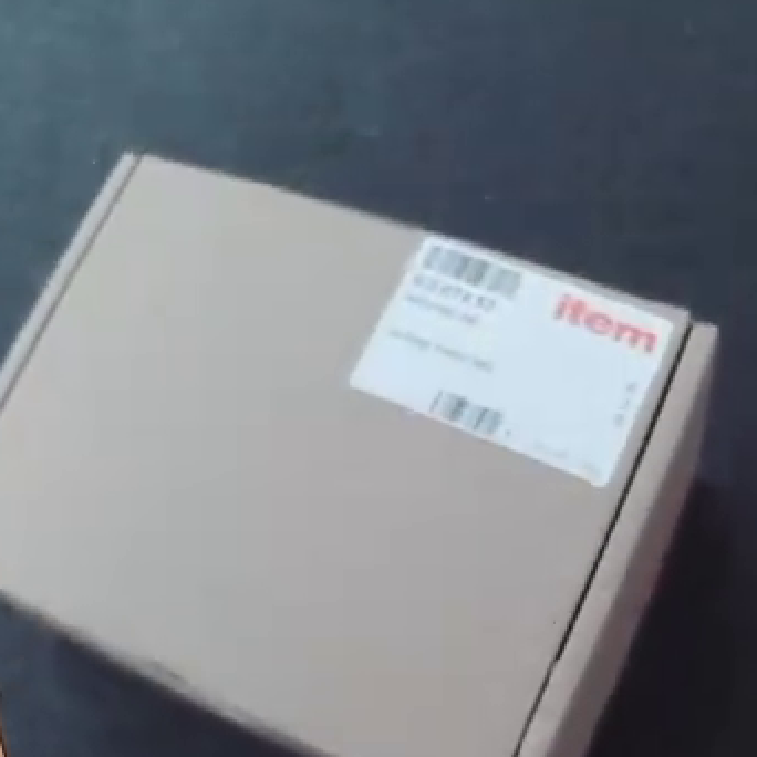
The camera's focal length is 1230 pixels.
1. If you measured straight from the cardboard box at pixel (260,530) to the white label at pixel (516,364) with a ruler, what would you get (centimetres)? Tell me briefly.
roughly 7.2 cm
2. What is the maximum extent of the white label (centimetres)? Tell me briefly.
Approximately 6.8 cm.
